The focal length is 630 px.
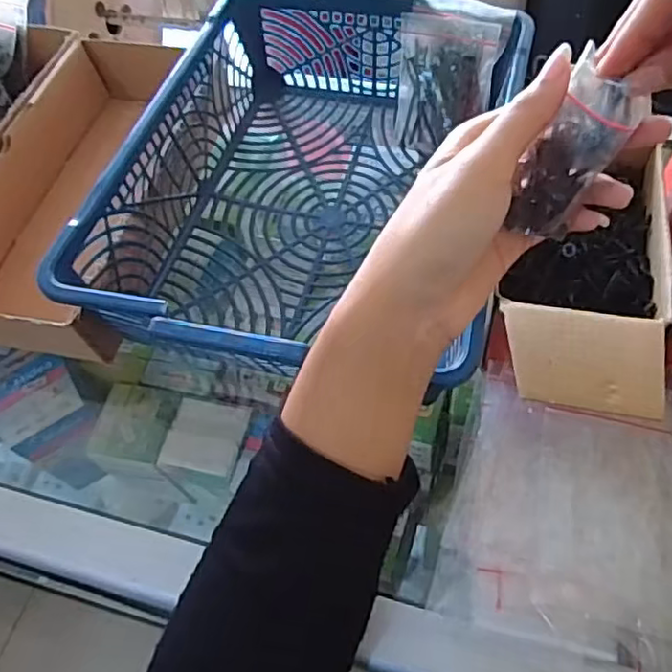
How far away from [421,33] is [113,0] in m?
1.22

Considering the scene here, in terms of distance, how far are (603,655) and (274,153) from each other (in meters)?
0.38

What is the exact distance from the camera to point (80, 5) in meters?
1.29

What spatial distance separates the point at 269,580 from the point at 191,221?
0.26m

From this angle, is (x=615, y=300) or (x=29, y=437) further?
(x=29, y=437)

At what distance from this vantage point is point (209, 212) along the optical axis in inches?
17.62

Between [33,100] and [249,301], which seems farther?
[33,100]

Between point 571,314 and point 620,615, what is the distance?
0.13 metres

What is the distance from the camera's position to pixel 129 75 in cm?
53.3

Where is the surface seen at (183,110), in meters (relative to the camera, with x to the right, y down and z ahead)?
(-0.103, -0.156, 0.419)

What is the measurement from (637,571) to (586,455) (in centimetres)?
5.1

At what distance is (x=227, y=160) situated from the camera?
0.47 meters

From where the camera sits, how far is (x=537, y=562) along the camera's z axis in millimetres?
293

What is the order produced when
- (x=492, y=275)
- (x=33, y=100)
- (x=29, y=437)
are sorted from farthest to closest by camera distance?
(x=29, y=437) > (x=33, y=100) > (x=492, y=275)

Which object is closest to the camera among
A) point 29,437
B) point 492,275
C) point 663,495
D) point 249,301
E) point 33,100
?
point 492,275

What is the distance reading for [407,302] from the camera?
0.23m

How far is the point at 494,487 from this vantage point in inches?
12.25

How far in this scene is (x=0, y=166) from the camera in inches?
17.27

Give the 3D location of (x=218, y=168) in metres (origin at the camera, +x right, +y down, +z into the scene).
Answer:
(-0.086, -0.127, 0.461)

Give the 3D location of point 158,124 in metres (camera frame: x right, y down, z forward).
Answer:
(-0.113, -0.137, 0.395)

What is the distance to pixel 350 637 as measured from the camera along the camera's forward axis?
285mm

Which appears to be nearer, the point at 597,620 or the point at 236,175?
the point at 597,620

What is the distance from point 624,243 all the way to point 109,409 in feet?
1.36
